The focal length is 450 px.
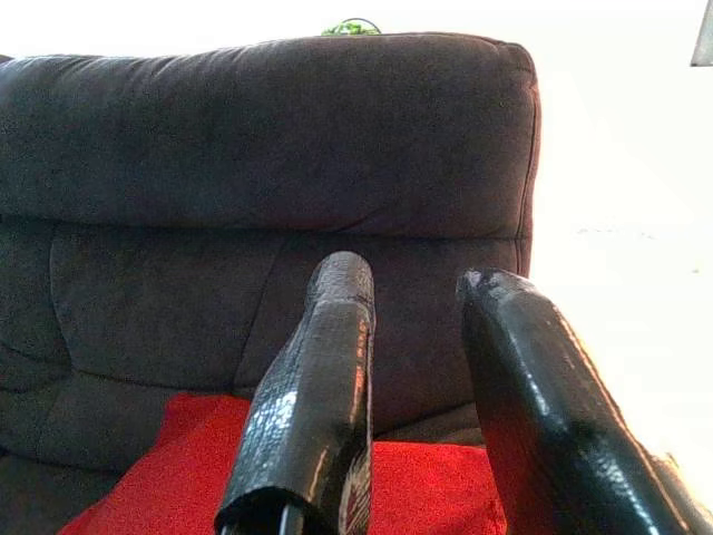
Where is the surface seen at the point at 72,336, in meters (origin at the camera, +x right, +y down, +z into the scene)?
(-0.355, 0.092, 0.558)

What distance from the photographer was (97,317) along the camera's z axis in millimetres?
546

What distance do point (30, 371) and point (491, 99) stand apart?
0.65 metres

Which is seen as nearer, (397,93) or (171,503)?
(171,503)

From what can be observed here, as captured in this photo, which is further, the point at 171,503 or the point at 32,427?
the point at 32,427

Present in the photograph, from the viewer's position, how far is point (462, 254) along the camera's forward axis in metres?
0.47

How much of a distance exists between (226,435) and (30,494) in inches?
10.93

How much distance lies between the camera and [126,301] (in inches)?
21.07

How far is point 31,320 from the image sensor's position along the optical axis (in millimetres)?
575

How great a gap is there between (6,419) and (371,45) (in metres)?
0.66

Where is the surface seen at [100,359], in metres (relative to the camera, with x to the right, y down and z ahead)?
(-0.315, 0.119, 0.549)

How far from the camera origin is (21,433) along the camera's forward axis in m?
0.59

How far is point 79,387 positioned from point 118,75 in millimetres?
378

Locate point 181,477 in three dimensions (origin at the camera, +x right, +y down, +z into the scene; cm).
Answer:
(-15.2, 18.5, 38.5)

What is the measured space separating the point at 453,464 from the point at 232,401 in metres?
0.24

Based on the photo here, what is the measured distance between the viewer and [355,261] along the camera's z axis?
93 millimetres

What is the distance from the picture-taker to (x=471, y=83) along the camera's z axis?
1.419ft

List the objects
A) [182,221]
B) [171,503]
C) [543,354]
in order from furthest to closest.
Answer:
[182,221], [171,503], [543,354]

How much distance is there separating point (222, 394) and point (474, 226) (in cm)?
33.5

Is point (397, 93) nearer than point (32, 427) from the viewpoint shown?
Yes

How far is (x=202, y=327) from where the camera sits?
51.4 centimetres

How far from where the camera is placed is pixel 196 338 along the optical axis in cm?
51.6

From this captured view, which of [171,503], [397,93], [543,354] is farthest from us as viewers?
[397,93]
